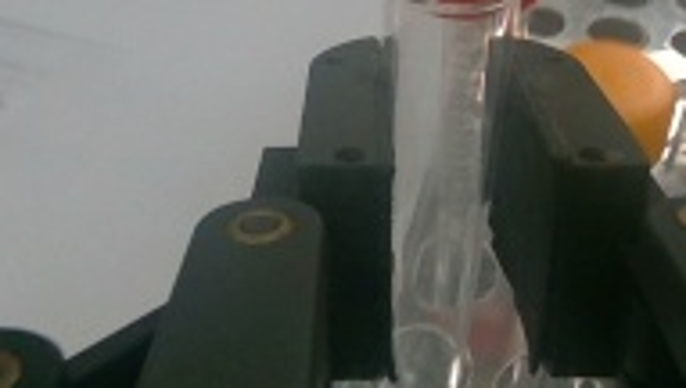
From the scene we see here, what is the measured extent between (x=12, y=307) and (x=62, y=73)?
11.8 cm

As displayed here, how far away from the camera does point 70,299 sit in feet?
0.82

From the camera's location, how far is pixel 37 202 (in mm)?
280

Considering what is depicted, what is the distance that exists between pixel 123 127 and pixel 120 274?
0.07 meters

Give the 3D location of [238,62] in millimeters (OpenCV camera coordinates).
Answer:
(-44, -56, 331)

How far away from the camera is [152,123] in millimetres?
306

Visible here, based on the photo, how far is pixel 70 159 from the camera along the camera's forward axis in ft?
0.97

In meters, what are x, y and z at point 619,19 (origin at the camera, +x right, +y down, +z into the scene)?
(0.080, -0.050, 0.218)

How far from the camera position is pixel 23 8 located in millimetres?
366

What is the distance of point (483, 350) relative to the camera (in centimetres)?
13.8

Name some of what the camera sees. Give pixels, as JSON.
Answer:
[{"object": "uncapped tube", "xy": [443, 152]}]

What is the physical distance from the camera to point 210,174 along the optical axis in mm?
287

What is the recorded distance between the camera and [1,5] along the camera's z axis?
37.0cm
